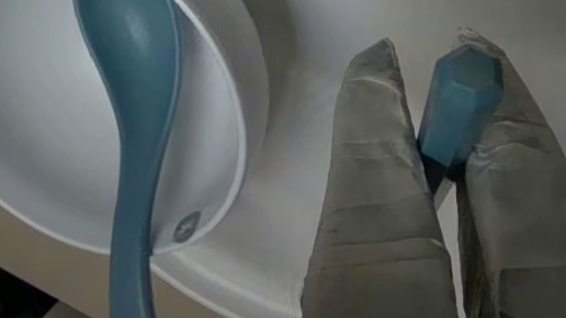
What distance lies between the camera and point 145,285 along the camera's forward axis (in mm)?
252

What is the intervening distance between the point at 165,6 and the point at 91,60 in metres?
0.052

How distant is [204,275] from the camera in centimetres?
34.9

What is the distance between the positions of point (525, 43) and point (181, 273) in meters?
0.201

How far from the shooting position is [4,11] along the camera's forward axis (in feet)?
0.836

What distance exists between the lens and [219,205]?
0.231 meters

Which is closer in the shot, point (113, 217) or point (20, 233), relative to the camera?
point (113, 217)

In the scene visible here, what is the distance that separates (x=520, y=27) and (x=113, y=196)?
0.522 feet

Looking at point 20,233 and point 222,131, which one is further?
point 20,233

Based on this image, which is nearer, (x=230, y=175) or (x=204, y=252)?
(x=230, y=175)

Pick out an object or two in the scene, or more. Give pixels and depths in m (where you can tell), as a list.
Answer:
- blue spoon (131, 54): 0.259 m
- slim blue chopstick (456, 102)

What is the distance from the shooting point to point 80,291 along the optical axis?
405mm

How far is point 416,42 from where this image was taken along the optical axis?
23.7 centimetres

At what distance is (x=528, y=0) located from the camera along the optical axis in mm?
213

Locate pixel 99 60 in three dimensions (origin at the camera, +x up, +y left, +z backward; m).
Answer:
(0.036, 0.065, -0.264)

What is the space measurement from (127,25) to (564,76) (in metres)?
0.151

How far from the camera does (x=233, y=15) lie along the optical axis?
211 millimetres

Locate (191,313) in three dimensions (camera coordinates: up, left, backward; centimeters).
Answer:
(-7.9, 4.6, -38.3)
